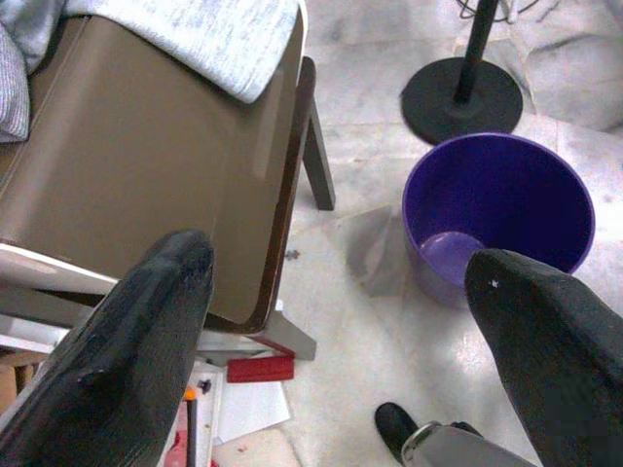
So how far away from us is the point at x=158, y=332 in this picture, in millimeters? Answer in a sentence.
From the viewpoint of this photo, the point at x=158, y=332 is 68 millimeters away.
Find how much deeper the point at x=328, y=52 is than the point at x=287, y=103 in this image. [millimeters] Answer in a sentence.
Behind the point at x=287, y=103, at a greater camera distance, sits the point at x=328, y=52, by 712 millimeters.
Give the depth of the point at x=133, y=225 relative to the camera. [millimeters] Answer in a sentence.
Along the camera's viewing axis, the point at x=133, y=225 is 224 millimeters out.
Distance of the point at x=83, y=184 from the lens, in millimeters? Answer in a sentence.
Relative to the camera, the point at x=83, y=184 sits at a depth of 198 millimeters.
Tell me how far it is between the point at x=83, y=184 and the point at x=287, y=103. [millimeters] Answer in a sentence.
From the point at x=83, y=184 to the point at x=287, y=103 it is 236 millimeters.
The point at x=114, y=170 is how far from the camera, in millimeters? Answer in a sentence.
Measured from the camera, the point at x=114, y=170 is 212 millimeters away.
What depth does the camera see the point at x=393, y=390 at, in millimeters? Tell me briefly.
The scene depth at the point at x=393, y=390 is 770 millimeters.
